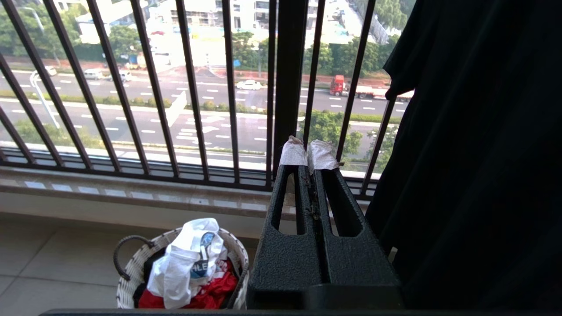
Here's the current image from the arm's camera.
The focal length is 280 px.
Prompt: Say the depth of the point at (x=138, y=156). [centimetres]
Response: 120.7 centimetres

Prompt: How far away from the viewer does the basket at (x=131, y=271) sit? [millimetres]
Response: 878 millimetres

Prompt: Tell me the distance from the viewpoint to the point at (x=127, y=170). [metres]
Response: 1.184 metres

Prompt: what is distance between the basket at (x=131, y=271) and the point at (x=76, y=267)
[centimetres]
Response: 53.7 centimetres

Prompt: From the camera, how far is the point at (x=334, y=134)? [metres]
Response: 1.026 metres

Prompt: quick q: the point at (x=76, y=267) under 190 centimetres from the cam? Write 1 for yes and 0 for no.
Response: 1

